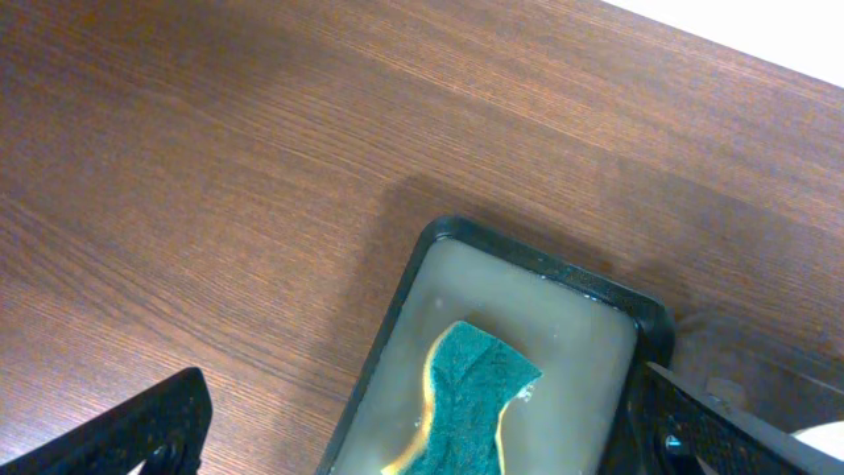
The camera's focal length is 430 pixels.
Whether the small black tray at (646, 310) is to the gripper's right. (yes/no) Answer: yes
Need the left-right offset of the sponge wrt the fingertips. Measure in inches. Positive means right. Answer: 1.4
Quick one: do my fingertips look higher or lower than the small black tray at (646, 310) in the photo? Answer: lower
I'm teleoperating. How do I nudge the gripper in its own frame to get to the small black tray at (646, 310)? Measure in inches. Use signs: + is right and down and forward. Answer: [6.4, 4.4, 7.2]
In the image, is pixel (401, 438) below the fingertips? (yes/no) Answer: yes
